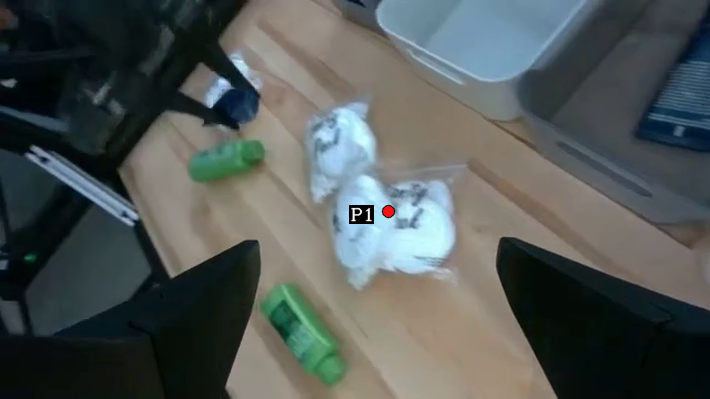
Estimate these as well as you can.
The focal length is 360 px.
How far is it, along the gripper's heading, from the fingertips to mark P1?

17 centimetres.

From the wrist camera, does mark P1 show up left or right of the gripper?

Right.

